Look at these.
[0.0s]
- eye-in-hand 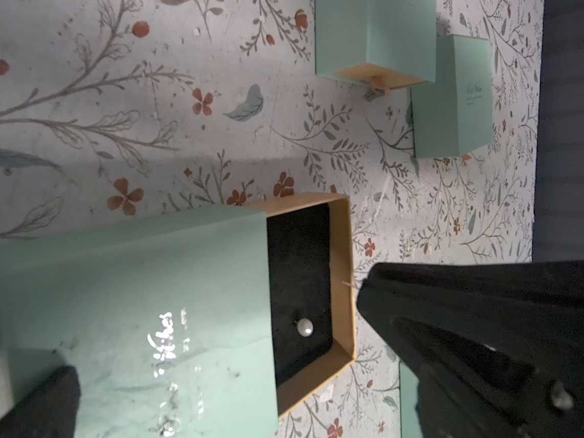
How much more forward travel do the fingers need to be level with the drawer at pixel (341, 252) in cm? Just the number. 8
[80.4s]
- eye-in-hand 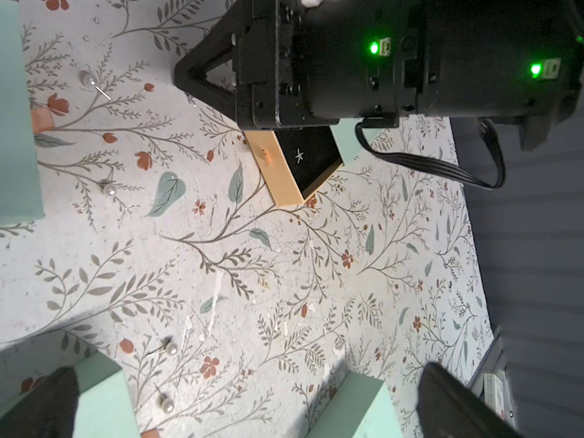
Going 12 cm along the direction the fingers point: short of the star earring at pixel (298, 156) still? Yes
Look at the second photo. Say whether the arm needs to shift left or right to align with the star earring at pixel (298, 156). right
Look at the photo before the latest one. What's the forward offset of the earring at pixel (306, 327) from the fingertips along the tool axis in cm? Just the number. 6
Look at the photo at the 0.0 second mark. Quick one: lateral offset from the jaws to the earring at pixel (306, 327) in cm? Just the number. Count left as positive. -3
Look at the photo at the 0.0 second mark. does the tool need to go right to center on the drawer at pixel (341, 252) Yes
